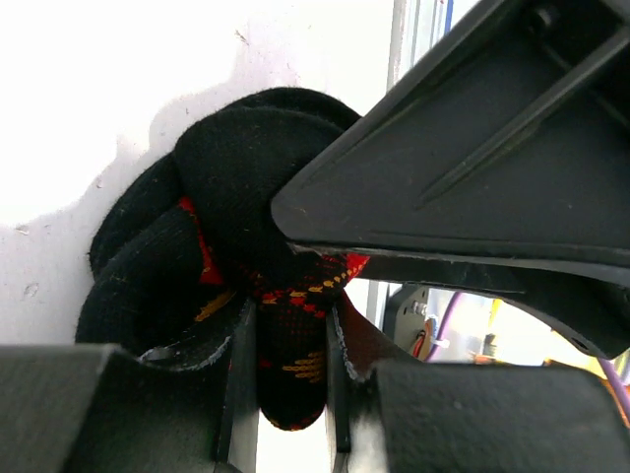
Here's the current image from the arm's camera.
> Depth ordering question: the surface at (553,133) in front of the surface at (346,120) relative to the camera?
Yes
> The black argyle sock at (221,187) to the surface at (472,317), how far? Answer in a sentence.
My estimate is 0.587 m.
> For my depth test, please say which of the surface at (472,317) and the surface at (541,242) is the farther object. Answer in a sentence.
It would be the surface at (472,317).
> How far back from the lens is the surface at (166,118)? Tell me briefly.
0.111 m.
> i need the depth for the black argyle sock at (221,187)
Answer in a sentence.
It's roughly 0.099 m from the lens.
> How long would a straight line from the surface at (166,118) to the surface at (541,242) be? Tell me briefly.
About 0.101 m.
> Quick sanity check: the surface at (147,263) more than 0.04 m out from the camera?
Yes
